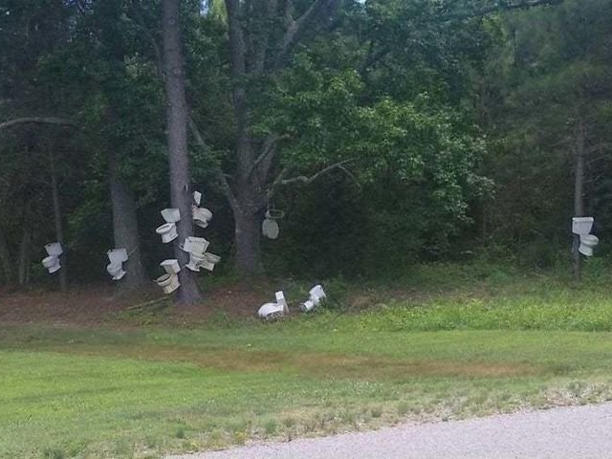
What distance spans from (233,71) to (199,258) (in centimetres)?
558

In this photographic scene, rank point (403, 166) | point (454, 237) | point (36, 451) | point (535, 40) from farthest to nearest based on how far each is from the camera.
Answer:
point (454, 237)
point (535, 40)
point (403, 166)
point (36, 451)

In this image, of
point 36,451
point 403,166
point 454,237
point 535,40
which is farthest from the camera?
point 454,237

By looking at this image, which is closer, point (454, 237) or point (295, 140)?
point (295, 140)

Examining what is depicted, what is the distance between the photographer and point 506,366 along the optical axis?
14.0m

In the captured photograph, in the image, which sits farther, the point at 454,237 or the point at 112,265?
the point at 454,237

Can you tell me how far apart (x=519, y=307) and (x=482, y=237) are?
12810 millimetres

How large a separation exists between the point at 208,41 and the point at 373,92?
458 cm

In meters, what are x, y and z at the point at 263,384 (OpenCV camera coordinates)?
(-0.58, 2.13, 13.41)

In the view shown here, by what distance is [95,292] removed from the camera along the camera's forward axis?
29.9m

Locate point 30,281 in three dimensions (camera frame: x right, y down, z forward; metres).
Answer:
(-9.21, 1.74, 32.66)

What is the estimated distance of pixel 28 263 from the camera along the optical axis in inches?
1294

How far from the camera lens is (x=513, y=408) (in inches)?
396

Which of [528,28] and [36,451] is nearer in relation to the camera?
[36,451]

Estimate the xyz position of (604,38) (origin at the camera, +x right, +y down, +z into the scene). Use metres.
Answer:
(7.95, -5.08, 25.91)

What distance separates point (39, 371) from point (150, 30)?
12.2 m

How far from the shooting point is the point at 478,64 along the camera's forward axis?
2792cm

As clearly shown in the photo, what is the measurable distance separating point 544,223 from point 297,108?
12.4 meters

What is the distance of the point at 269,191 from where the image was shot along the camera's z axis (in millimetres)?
27070

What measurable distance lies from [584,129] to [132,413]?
1939 cm

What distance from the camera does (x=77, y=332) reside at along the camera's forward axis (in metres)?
22.8

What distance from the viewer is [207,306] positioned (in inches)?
970

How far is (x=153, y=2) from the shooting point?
25606 mm
